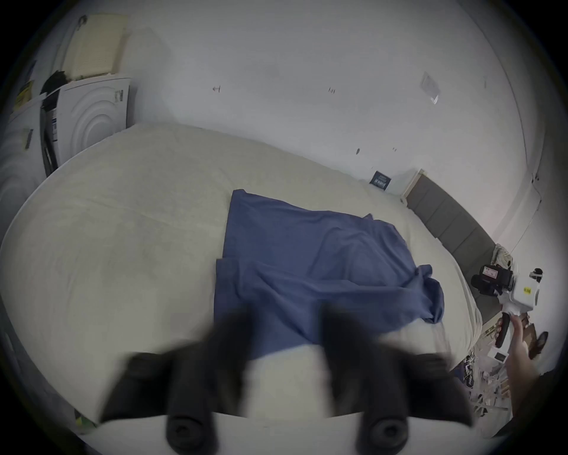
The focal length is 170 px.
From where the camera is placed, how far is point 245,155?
0.641 meters

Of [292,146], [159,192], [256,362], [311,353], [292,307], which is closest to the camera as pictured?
[256,362]

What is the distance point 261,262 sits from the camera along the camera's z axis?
0.296m

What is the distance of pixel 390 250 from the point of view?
462mm

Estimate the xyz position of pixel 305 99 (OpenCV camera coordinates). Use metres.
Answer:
(0.120, -0.744, 0.792)

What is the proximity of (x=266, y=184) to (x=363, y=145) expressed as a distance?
0.875 metres

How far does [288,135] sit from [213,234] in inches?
34.23

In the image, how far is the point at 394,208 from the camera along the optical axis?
34.35 inches

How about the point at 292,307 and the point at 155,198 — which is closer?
the point at 292,307

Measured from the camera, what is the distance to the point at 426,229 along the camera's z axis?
0.838m

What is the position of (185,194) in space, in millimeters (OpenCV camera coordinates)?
(-232, -79, 346)

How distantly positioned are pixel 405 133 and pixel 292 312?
136.9 centimetres

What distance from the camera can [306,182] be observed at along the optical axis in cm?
63.7

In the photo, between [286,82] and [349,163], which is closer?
[286,82]

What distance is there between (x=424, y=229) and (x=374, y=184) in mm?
527

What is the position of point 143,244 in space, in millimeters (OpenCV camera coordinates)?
(-243, 29, 223)

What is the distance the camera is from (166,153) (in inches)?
17.61

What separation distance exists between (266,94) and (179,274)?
99.4 cm

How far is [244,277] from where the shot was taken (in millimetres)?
263

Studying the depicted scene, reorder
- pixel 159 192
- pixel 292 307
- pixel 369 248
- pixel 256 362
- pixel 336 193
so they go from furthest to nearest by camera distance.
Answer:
pixel 336 193 > pixel 369 248 > pixel 159 192 > pixel 292 307 > pixel 256 362

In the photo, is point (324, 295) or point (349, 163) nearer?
point (324, 295)

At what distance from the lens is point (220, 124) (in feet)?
2.800

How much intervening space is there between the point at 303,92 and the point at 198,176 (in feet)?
2.654
